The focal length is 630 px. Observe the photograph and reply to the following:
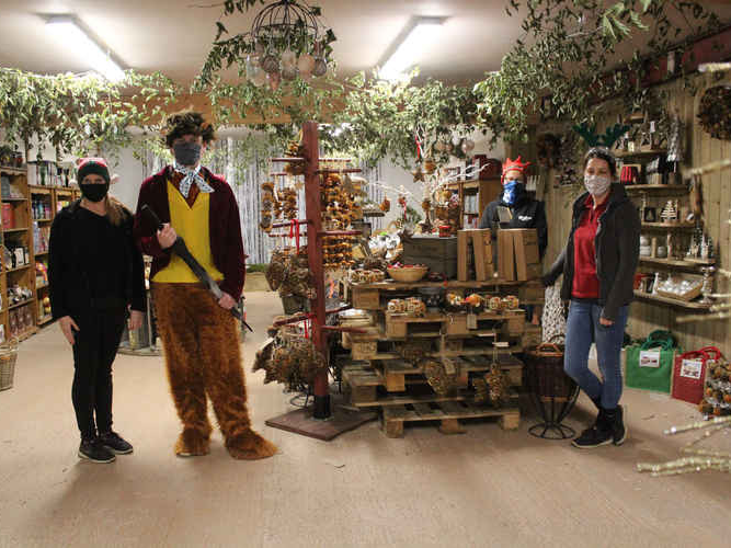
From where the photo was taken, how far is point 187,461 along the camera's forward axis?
340 centimetres

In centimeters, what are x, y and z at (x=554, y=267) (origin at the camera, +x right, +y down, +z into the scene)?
(112, -4, 380)

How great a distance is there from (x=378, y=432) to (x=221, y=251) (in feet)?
4.73

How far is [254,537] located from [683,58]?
4.79 metres

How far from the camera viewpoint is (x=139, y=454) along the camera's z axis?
3520 mm

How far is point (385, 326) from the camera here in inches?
153

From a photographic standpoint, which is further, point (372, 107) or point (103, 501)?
point (372, 107)

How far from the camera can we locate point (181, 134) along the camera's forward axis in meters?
3.33

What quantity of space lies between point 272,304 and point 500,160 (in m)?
3.80

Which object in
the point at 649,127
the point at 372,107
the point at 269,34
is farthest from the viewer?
the point at 372,107

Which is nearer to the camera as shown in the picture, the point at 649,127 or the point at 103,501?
the point at 103,501

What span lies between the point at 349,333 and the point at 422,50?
9.96 feet

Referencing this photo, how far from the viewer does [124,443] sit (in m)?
3.54

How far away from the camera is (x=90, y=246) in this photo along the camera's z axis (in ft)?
10.7

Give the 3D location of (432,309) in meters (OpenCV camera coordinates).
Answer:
(0.41, 0.22, 3.86)

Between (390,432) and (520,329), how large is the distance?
1003 millimetres

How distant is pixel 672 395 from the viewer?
4.52 metres

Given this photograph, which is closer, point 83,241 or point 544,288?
point 83,241

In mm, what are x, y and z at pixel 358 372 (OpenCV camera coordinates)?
(-42, 618, 3996)

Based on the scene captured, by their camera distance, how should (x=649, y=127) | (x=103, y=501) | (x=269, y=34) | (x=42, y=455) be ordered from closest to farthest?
(x=103, y=501) < (x=42, y=455) < (x=269, y=34) < (x=649, y=127)

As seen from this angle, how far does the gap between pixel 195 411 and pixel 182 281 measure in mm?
745

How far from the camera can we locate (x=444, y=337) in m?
3.84

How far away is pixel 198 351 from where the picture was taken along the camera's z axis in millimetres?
3411
